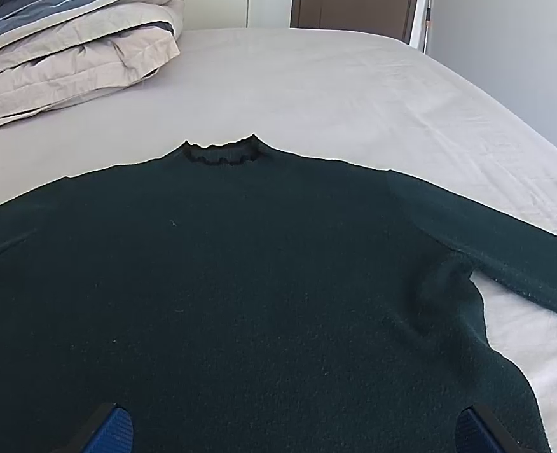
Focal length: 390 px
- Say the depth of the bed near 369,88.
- 31.3 inches.
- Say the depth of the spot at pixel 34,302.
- 12.1 inches.
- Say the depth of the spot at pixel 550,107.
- 56.4 inches.
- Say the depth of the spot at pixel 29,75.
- 27.0 inches.
